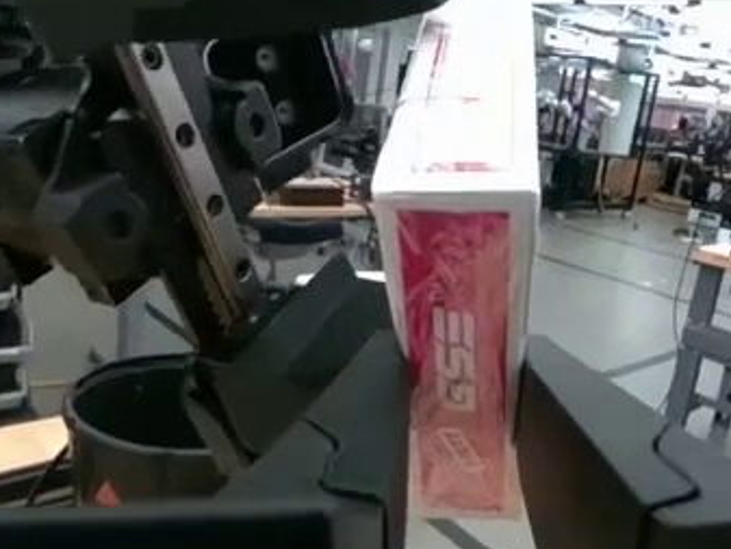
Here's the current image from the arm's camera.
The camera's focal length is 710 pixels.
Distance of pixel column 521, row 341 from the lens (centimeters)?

Pixel column 521, row 341 sits about 9.0cm away.

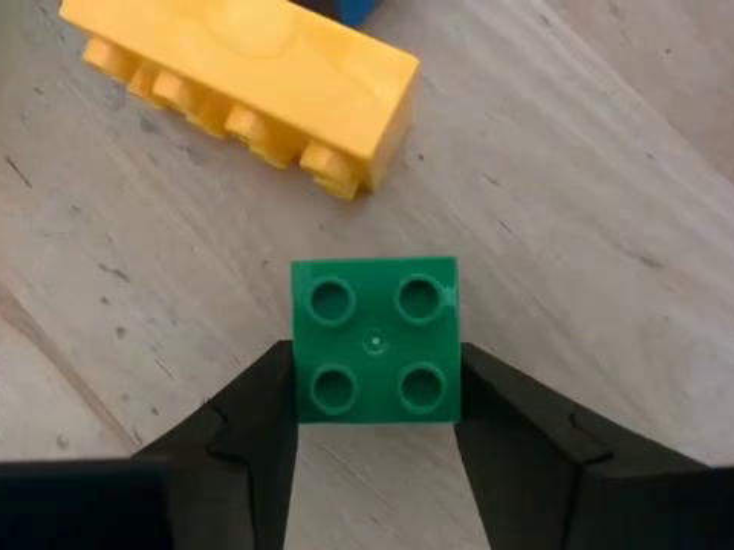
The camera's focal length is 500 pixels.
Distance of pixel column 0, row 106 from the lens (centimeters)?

Pixel column 0, row 106 sits about 11.7cm away.

